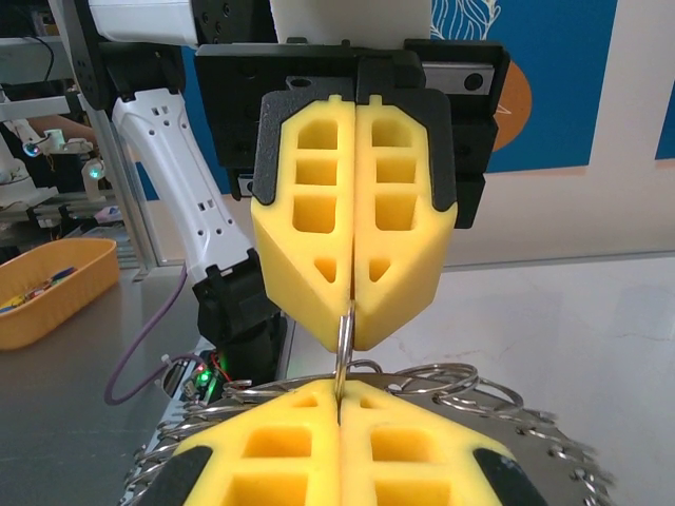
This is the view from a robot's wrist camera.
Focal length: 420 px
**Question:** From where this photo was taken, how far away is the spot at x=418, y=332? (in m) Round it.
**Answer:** The spot at x=418, y=332 sits about 0.54 m away.

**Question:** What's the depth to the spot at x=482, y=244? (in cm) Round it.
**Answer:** I'd say 77 cm.

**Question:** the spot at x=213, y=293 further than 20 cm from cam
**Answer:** yes

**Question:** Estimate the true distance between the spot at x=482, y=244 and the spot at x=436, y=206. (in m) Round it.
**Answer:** They're about 0.72 m apart.

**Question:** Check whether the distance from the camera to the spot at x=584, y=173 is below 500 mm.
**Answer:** no

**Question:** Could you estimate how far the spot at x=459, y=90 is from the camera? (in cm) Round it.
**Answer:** 14 cm, roughly.

